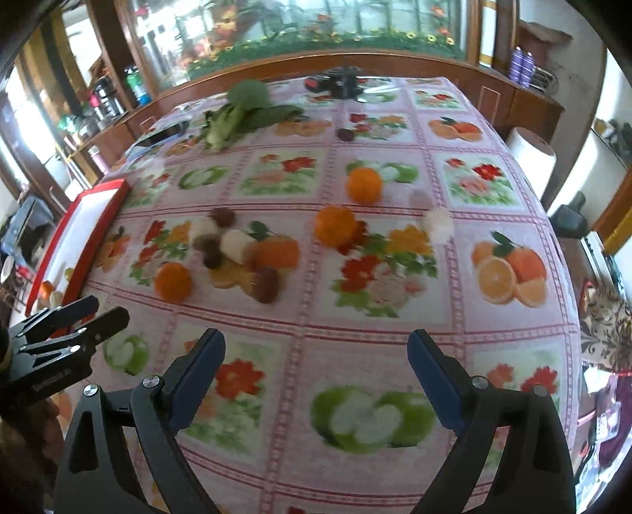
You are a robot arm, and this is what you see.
- What's the camera depth reading for point 516,251?
- Roughly 17.2 centimetres from the viewpoint.
- Please tell me the depth of point 428,257 as seen from the camera.
- It's about 19.1 centimetres away.
- Estimate the camera's range to point 155,85.
- It's about 92.9 centimetres away.
- camera to point 466,116 distance pls
- Estimated at 29.8 centimetres.
- Does point 322,155 lie farther from the camera than point 475,202?
- yes
- Say the depth of point 376,211.
- The depth is 22.6 centimetres.
- How far does point 155,85 sit from point 475,202?
- 166.6 centimetres or so.
